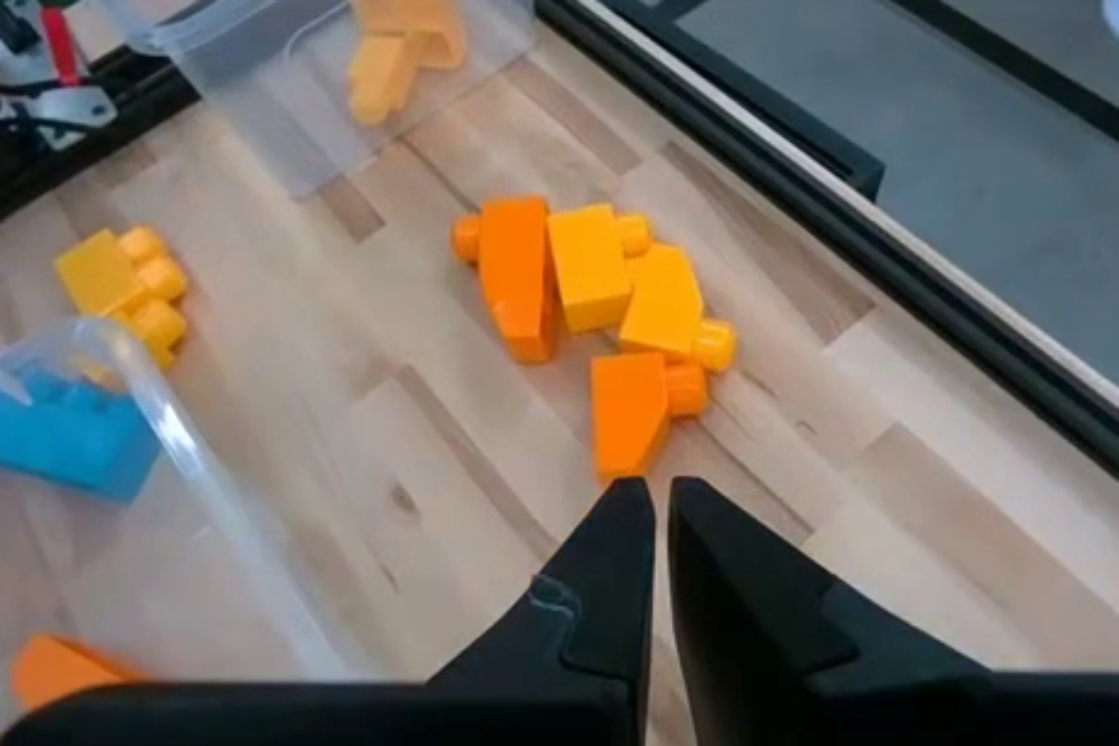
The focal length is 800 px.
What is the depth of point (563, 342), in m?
0.456
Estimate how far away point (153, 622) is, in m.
0.408
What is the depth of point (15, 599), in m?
0.423
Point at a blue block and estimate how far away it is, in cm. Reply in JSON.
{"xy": [74, 440], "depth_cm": 42.8}
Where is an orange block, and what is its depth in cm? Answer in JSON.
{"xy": [646, 391], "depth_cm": 40.2}
